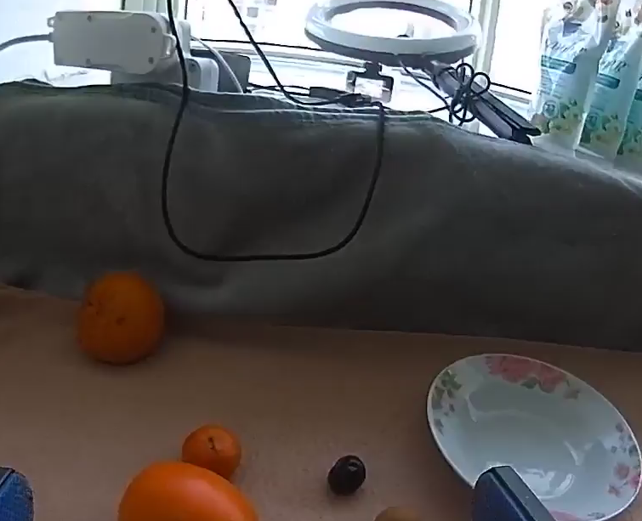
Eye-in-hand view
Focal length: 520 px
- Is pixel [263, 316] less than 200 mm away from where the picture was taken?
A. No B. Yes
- A. No
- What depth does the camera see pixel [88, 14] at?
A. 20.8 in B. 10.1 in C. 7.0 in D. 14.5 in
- D. 14.5 in
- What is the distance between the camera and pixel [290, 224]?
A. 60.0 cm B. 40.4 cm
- B. 40.4 cm
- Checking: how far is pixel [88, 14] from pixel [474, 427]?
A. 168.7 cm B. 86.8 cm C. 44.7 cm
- C. 44.7 cm
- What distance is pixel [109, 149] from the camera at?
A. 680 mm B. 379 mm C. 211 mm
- B. 379 mm
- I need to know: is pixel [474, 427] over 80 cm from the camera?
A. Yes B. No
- B. No
